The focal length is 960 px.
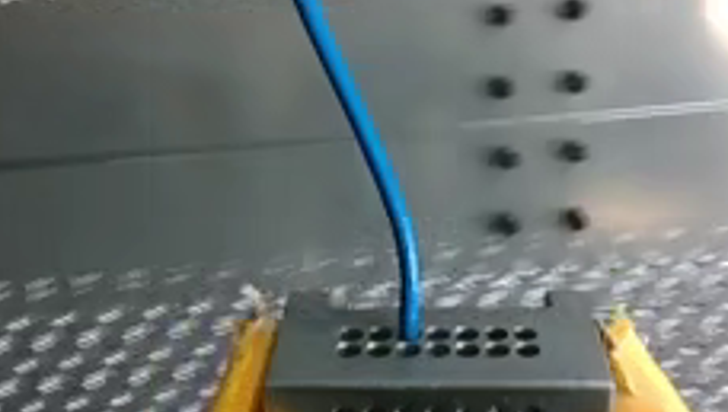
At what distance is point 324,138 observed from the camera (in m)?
0.41

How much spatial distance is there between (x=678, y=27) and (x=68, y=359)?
0.30 meters

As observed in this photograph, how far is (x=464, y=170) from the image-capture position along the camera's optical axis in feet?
1.36

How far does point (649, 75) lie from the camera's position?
40.3 cm

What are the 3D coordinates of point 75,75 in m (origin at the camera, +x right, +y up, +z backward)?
(-0.120, 0.055, -0.412)

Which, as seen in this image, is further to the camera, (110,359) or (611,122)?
(110,359)

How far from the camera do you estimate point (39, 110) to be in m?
0.42

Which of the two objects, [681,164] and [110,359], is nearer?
[681,164]

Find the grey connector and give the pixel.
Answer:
(439, 362)

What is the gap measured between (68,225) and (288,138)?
103 mm

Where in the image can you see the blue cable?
(336,71)

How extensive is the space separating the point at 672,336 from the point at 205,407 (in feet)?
0.71

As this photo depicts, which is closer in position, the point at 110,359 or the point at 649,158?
the point at 649,158

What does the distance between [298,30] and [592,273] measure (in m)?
0.17

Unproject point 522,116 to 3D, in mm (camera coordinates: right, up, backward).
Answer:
(68, 38, -409)

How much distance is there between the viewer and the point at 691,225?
417mm

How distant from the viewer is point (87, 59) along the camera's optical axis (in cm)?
41.0

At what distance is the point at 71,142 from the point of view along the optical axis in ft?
1.37

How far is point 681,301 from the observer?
0.43 meters
